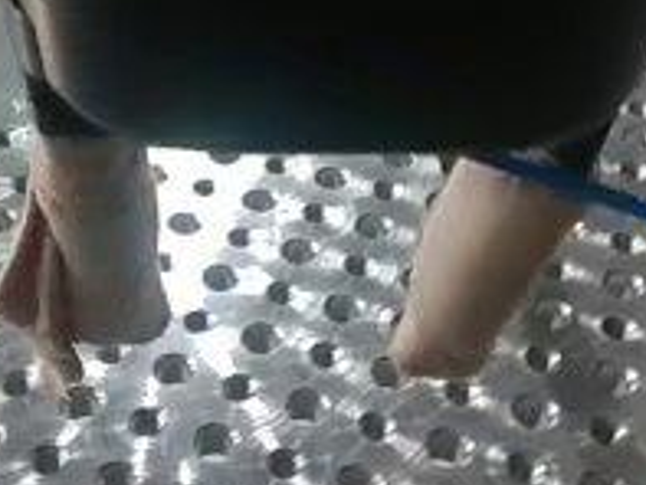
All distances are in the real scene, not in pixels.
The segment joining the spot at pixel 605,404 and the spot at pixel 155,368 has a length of nine centimetres.
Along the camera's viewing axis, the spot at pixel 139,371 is twenty centimetres out.
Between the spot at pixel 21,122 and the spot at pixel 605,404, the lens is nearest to the spot at pixel 605,404.
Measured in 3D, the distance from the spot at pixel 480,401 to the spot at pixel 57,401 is eight centimetres.
